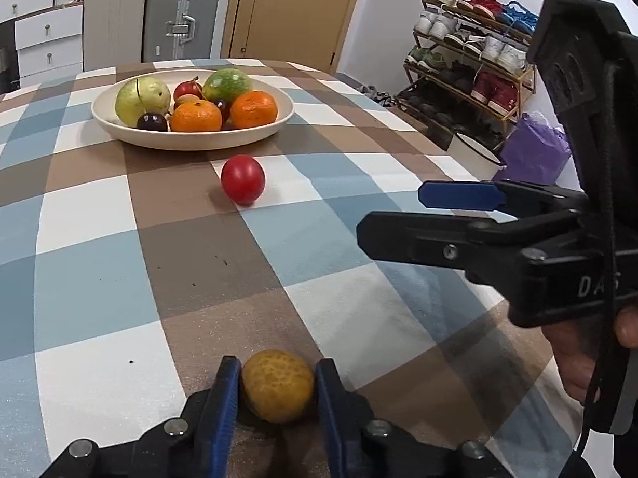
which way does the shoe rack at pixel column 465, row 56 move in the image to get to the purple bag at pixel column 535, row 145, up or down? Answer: Down
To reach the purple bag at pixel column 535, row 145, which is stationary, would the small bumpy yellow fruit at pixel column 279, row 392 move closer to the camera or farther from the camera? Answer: Farther
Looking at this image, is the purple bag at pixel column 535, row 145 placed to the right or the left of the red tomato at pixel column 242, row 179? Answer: Right
